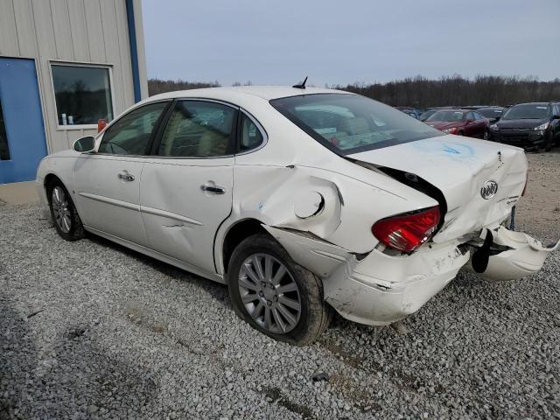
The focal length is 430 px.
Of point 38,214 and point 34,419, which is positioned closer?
point 34,419

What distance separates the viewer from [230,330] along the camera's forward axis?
3.00m

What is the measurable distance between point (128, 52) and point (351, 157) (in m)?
9.01

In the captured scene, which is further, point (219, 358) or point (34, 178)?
point (34, 178)

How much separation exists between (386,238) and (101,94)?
30.4ft

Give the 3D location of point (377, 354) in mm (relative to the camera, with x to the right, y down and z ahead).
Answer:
(610, 905, 2707)

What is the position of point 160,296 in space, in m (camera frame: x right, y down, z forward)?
(-0.98, 0.71, 3.55)

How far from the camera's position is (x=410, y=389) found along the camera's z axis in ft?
7.82

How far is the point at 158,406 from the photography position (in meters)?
2.30

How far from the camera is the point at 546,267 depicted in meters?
3.87

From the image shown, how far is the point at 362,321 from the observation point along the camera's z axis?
8.11ft

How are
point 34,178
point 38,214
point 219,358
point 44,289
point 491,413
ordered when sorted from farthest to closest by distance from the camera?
point 34,178
point 38,214
point 44,289
point 219,358
point 491,413

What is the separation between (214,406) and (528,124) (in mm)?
14094

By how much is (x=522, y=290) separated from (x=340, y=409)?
6.81 ft

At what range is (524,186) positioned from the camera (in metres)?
3.02

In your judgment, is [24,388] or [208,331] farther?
[208,331]

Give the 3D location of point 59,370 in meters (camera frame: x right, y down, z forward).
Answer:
(-1.31, 0.96, 2.58)

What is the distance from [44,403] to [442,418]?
2073 mm

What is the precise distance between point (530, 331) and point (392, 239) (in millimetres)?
1468

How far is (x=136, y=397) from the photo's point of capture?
236cm

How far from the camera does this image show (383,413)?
2221mm

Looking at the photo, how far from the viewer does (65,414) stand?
223 centimetres

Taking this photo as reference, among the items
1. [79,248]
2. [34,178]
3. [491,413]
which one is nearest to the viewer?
[491,413]
